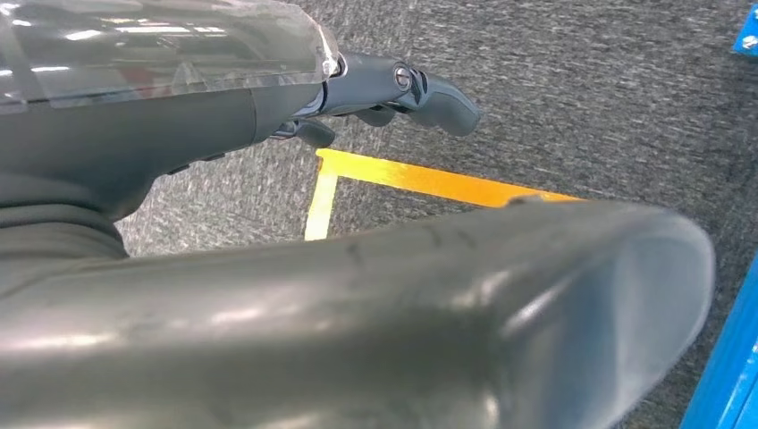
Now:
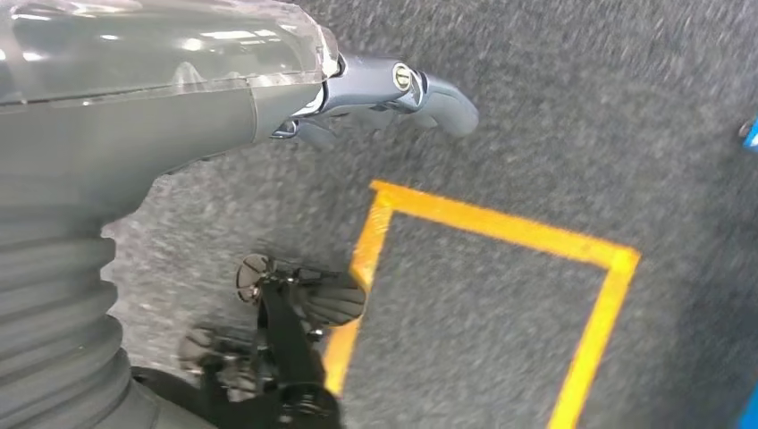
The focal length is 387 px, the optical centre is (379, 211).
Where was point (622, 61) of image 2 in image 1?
out of view
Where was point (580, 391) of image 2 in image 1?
out of view
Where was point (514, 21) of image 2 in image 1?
out of view
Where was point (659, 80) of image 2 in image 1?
out of view
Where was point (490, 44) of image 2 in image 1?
out of view
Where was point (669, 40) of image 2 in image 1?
out of view
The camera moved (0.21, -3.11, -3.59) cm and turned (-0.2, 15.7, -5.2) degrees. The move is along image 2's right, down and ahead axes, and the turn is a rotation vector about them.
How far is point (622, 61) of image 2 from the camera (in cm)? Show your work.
Same point in image 1: out of view, so can't triangulate
Depth ≈ 37.3 cm
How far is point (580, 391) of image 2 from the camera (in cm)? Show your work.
Same point in image 1: out of view, so can't triangulate
Depth ≈ 41.9 cm
